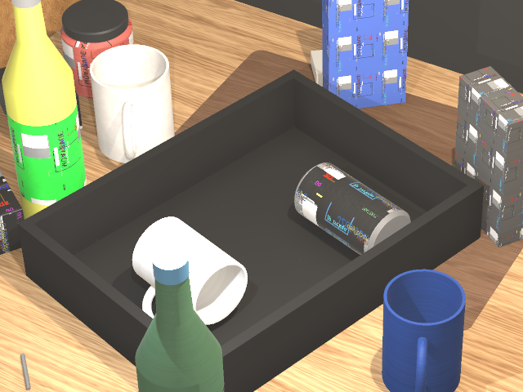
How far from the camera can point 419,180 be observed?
6.061 ft

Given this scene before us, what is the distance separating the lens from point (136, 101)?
1894 millimetres

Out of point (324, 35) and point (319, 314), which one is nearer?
point (319, 314)

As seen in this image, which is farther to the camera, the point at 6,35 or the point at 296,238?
the point at 6,35

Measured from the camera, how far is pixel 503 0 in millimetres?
2255

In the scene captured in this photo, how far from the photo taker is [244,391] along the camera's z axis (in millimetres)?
1653

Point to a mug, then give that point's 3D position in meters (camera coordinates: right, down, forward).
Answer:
(421, 344), at (0.152, 0.141, 1.576)

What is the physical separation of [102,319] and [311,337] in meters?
0.216

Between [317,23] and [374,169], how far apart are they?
1.998ft

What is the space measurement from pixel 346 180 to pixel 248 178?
155 millimetres

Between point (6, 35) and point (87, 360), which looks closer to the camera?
point (87, 360)

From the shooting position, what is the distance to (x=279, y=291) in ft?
5.808

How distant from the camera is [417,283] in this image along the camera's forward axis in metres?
1.645

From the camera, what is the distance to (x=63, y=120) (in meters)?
1.773

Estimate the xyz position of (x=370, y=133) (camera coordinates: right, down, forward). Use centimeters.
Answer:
(12.3, -7.1, 187.8)

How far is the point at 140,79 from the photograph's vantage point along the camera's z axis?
1.981 metres

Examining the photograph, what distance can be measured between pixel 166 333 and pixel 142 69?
2.066 feet

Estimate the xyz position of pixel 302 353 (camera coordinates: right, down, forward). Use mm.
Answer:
(42, 160, 1693)
